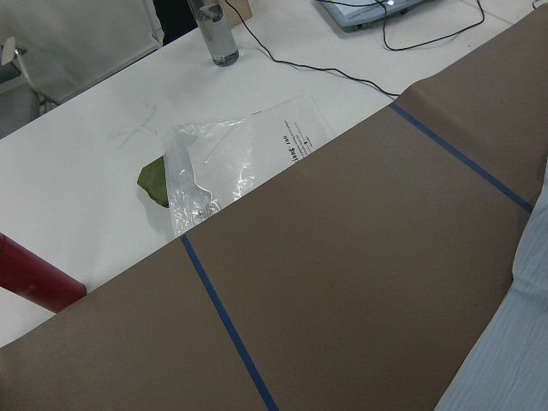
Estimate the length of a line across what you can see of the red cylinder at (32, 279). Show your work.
Physical span ≈ 6.2 cm
Edge pixels: (22, 296), (44, 261)
Apparent span = √((44 - 22)² + (296 - 261)²) = 41 px
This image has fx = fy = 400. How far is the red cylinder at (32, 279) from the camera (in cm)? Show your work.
Distance = focal length · physical span / apparent span = 400 · 6.2 / 41 = 60.5 cm
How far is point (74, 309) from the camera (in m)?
0.578
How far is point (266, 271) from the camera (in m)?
0.543
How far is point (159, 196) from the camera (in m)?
0.752
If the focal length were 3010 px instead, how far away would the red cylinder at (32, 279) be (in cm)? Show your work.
Distance = focal length · physical span / apparent span = 3010 · 6.2 / 41 = 455.2 cm
